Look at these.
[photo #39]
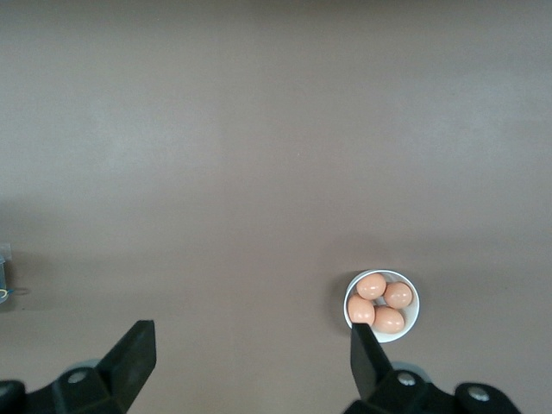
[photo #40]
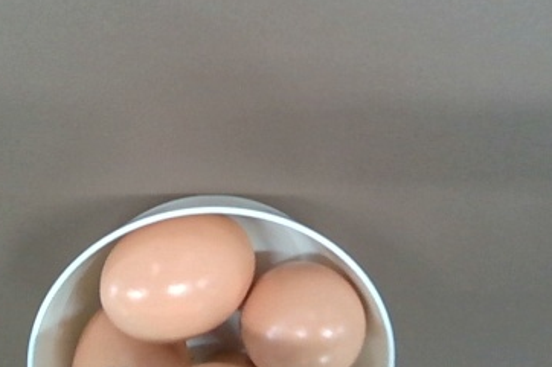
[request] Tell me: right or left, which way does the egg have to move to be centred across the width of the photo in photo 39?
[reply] left
